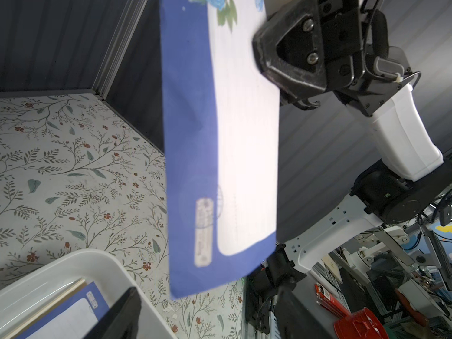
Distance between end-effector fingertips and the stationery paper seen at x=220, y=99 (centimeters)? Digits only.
8.3
